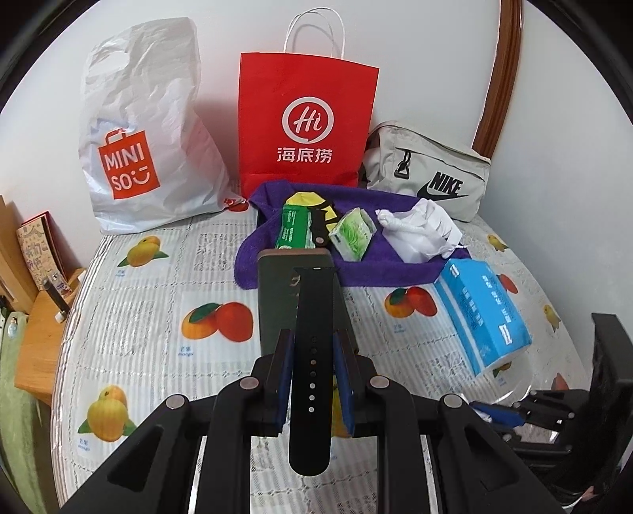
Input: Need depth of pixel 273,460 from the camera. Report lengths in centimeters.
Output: Looks like 16.3 cm.
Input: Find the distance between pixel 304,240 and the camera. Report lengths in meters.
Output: Close to 0.322 m.
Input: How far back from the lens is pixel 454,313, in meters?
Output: It's 0.292 m away.
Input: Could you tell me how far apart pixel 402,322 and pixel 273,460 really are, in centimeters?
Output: I'd say 21.9 cm.
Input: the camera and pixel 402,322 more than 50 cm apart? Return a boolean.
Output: false
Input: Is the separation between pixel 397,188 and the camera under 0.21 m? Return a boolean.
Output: false
